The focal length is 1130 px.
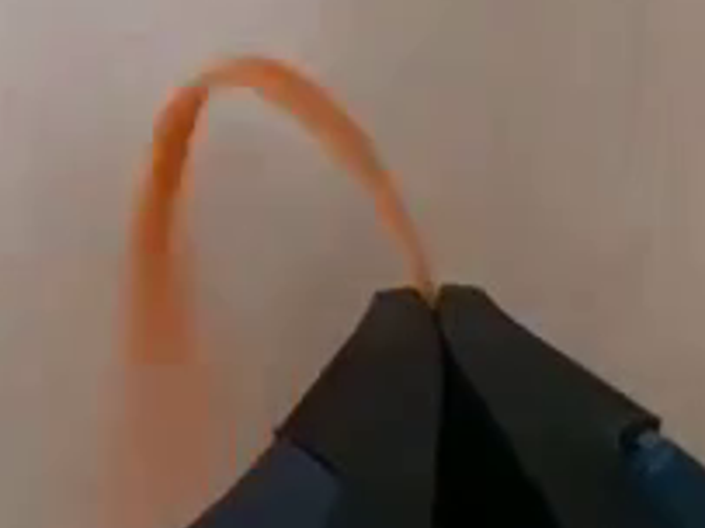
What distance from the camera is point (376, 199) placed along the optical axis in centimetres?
14.3

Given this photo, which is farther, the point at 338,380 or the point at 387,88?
the point at 387,88

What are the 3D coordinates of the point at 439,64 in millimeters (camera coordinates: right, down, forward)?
(11, -26, 145)

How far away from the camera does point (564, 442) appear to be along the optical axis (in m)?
0.076

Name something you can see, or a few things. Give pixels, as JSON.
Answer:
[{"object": "orange band", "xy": [164, 199]}]

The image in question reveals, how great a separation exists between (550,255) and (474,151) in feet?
0.056

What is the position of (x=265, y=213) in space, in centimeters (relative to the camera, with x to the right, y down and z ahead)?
(-1.1, -0.6, 14.1)

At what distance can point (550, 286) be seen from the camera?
0.488 feet

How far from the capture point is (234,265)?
5.53 inches

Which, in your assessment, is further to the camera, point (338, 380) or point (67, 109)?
point (67, 109)

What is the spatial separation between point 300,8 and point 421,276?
0.037 metres

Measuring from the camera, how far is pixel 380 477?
0.071 metres

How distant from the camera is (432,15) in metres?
0.145

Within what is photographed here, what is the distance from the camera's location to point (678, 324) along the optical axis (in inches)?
6.00

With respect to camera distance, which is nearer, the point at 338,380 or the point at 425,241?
the point at 338,380

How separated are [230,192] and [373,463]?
0.240 ft

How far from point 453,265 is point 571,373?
2.31 inches

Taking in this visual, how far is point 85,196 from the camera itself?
137 millimetres
